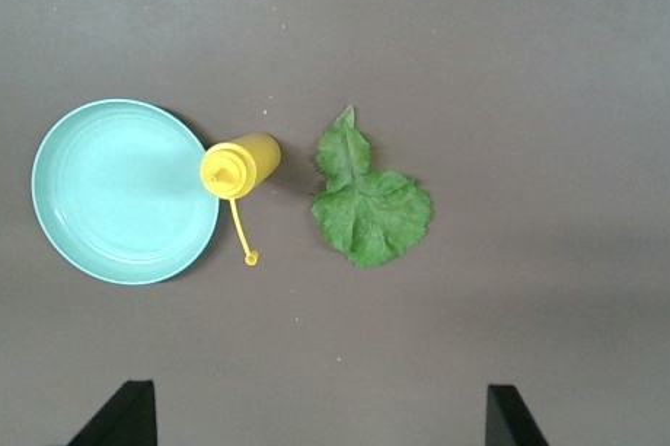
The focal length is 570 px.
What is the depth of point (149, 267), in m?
0.613
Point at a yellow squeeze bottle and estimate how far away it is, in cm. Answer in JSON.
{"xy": [235, 166], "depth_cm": 45.3}
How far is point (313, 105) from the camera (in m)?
0.594
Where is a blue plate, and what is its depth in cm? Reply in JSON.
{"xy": [124, 207], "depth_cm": 61.0}
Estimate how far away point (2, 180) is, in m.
0.614
